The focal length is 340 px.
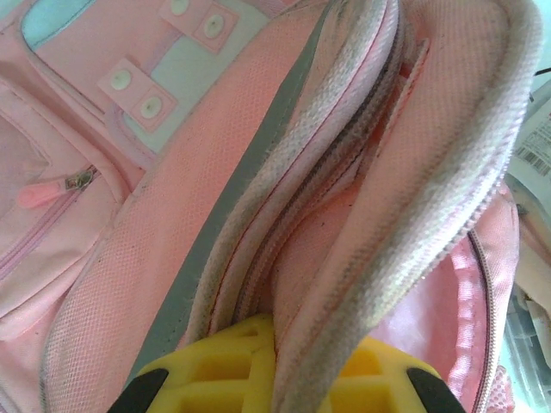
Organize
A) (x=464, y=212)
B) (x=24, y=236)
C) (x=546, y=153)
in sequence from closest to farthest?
(x=464, y=212) < (x=24, y=236) < (x=546, y=153)

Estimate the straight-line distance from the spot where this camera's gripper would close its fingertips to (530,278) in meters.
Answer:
0.307

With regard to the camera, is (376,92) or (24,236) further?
(24,236)

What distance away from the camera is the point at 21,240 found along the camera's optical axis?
195 millimetres

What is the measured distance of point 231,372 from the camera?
0.230ft

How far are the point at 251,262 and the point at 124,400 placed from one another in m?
0.039

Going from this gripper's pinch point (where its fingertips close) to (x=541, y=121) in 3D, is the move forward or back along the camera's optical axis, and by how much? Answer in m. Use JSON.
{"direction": "forward", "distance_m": 0.248}

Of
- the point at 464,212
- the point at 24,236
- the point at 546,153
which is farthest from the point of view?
the point at 546,153

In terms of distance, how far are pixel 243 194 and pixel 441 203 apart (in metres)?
0.043

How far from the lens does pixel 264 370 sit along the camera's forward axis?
0.208 ft

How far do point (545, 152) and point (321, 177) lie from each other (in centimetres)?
36.8

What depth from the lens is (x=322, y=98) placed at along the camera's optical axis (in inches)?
2.97

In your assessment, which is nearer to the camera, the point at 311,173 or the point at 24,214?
the point at 311,173

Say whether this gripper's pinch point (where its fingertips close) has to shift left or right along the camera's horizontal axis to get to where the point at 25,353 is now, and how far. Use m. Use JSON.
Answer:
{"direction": "left", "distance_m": 0.143}

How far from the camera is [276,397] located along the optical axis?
5.6 cm

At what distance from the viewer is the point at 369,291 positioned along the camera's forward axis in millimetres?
54

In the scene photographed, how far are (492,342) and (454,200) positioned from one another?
0.455 feet

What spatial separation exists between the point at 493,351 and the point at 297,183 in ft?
0.460

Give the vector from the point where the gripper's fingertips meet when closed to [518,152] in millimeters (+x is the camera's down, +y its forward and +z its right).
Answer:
(-89, 238, 240)

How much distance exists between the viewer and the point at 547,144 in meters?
0.339

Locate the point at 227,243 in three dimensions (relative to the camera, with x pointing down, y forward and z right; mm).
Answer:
(8, 81, -11)

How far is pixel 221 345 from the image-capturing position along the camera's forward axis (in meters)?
0.073

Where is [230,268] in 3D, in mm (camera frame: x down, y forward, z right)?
(15, 83, -11)

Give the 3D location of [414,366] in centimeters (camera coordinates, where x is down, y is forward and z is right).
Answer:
(3.0, 6.4, 2.7)

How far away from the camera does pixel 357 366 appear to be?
0.068 m

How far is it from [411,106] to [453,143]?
0.47 inches

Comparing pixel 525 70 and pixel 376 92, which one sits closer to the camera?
pixel 525 70
